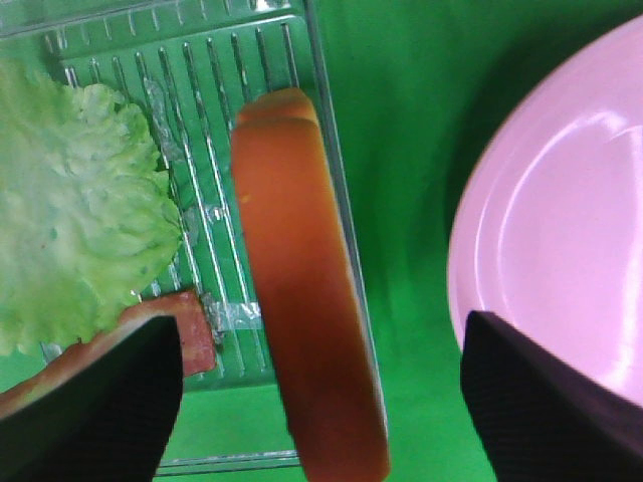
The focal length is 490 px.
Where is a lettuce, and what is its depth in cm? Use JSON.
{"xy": [90, 231], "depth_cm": 22.2}
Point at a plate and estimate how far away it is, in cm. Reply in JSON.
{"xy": [546, 251], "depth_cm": 22.0}
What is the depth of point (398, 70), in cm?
21.1
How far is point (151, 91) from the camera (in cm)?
22.3
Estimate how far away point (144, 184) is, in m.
0.231
